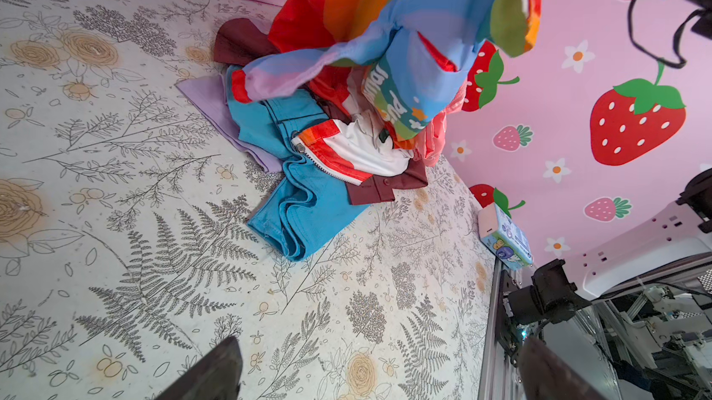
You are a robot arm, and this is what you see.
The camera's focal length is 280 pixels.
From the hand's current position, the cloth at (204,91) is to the left.
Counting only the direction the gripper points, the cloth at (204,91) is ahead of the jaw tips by 12in.
